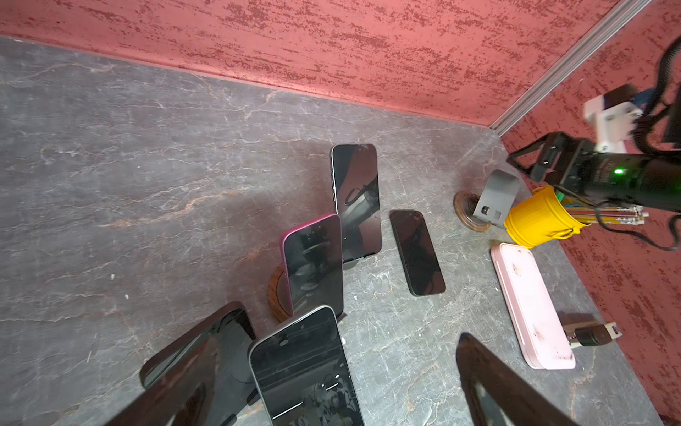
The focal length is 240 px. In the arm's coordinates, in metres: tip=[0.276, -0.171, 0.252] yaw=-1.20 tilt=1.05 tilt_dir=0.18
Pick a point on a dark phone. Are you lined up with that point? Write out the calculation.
Dark phone: at (353, 158)
Where the gripper would land, going straight down: (290, 361)
Error right in the picture: about 0.064 m
Error up in the picture: about 0.217 m
Picture right, in the arm's axes = (cos(yaw), sin(yaw)) = (cos(-1.20), sin(-1.20)) = (0.362, -0.932)
Picture up, in the arm's axes = (-sin(yaw), cos(yaw)) = (0.932, 0.362)
Move = error right * picture right + error up * picture up = 0.064 * (0.362, -0.932) + 0.217 * (0.932, 0.362) = (0.225, 0.019) m
Goal = tip + move = (0.276, -0.171) + (0.225, 0.019) = (0.501, -0.152) m
Length of the move = sqrt(0.225^2 + 0.019^2) = 0.226 m
Lined up (within 0.02 m)? 0.226 >= 0.02, so no
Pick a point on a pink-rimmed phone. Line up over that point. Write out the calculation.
Pink-rimmed phone: at (313, 241)
Where the gripper would land, going straight down: (290, 361)
Error right in the picture: about 0.016 m
Error up in the picture: about 0.099 m
Picture right, in the arm's axes = (cos(yaw), sin(yaw)) = (cos(-1.20), sin(-1.20)) = (0.362, -0.932)
Picture up, in the arm's axes = (-sin(yaw), cos(yaw)) = (0.932, 0.362)
Move = error right * picture right + error up * picture up = 0.016 * (0.362, -0.932) + 0.099 * (0.932, 0.362) = (0.098, 0.021) m
Goal = tip + move = (0.276, -0.171) + (0.098, 0.021) = (0.374, -0.150) m
Length of the move = sqrt(0.098^2 + 0.021^2) = 0.100 m
Lined up before the move (within 0.02 m)? 0.100 >= 0.02, so no
